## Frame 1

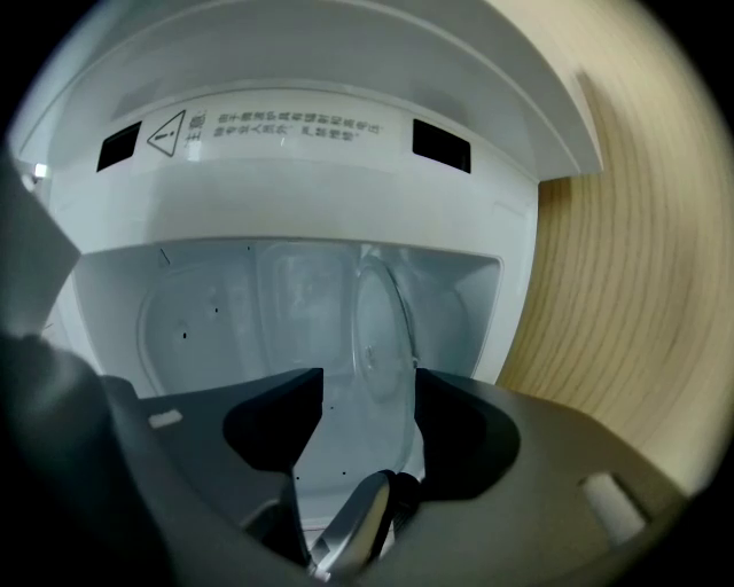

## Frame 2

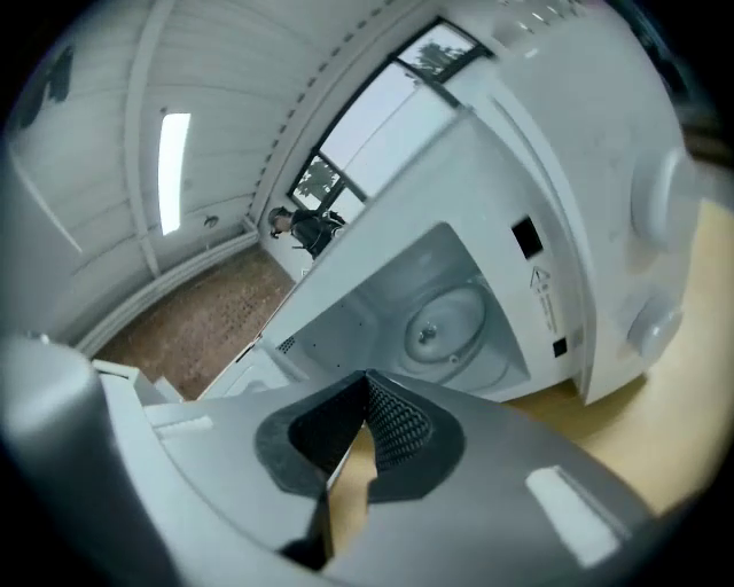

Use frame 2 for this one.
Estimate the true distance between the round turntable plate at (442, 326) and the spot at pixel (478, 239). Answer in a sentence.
From the round turntable plate at (442, 326) to the spot at pixel (478, 239) it is 9.4 in.
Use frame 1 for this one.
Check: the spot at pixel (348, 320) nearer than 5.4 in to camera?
No
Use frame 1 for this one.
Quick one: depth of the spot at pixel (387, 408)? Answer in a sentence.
In camera coordinates, the spot at pixel (387, 408) has a depth of 7.1 in.
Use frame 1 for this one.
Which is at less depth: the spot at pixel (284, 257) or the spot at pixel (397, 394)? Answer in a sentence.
Between the spot at pixel (284, 257) and the spot at pixel (397, 394), the one that comes first in depth is the spot at pixel (397, 394).
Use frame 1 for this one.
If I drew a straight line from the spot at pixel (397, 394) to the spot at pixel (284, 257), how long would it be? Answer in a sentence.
The distance separating the spot at pixel (397, 394) and the spot at pixel (284, 257) is roughly 10.1 in.
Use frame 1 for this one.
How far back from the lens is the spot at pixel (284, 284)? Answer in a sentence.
Seen from the camera, the spot at pixel (284, 284) lies at a depth of 11.1 in.
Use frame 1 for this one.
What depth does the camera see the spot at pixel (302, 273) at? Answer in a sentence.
The range from the camera to the spot at pixel (302, 273) is 11.2 in.
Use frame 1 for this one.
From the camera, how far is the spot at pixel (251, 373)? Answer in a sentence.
Seen from the camera, the spot at pixel (251, 373) lies at a depth of 9.3 in.
